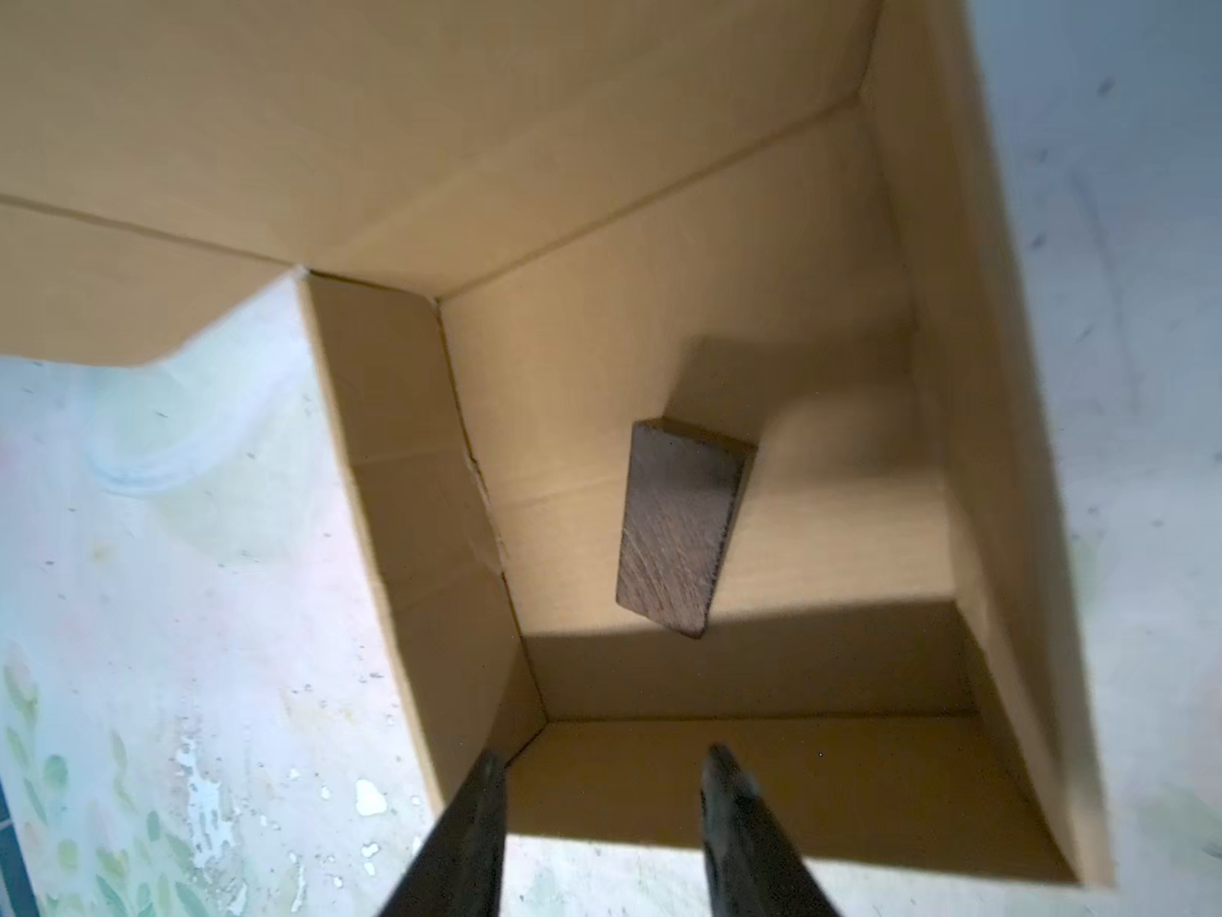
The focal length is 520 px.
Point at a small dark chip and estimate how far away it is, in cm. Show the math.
Position in the image: (684, 525)
Endpoints: (644, 616), (699, 425)
Span in pixels = √((699 − 644)² + (616 − 425)²) = 199 px
True span ≈ 5.9 cm
Distance = focal length × true span / span in pixels = 520 × 5.9 / 199 = 15.4 cm
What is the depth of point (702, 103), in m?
0.113
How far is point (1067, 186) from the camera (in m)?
0.113
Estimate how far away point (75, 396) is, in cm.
30.1
